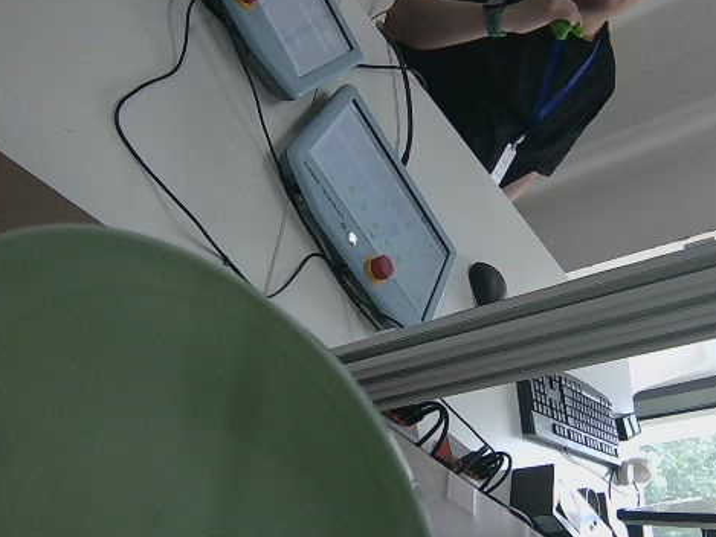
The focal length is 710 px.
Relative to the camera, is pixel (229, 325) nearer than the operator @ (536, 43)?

yep

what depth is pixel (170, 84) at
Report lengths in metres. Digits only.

0.711

